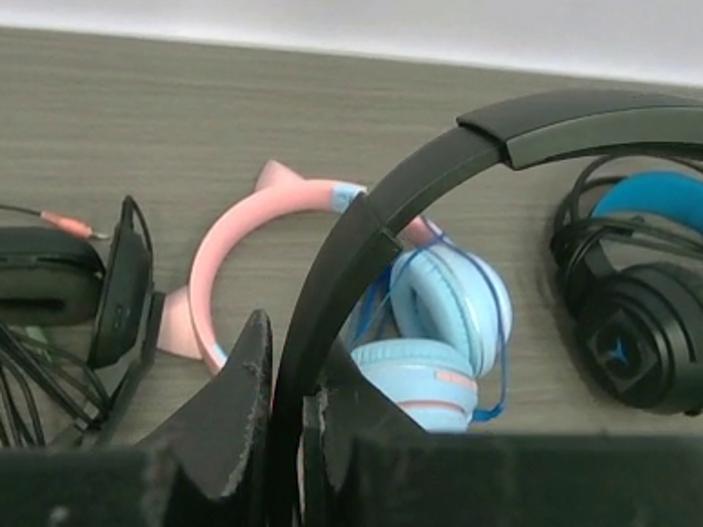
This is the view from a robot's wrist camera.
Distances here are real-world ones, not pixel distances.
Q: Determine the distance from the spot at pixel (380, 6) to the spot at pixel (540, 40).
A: 15.8 centimetres.
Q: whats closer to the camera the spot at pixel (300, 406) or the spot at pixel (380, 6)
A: The spot at pixel (300, 406).
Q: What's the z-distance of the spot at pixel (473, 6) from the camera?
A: 60.3 centimetres.
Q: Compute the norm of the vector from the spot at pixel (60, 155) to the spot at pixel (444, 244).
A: 27.6 centimetres.
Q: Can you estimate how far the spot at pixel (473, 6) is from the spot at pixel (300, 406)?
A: 56.3 centimetres.
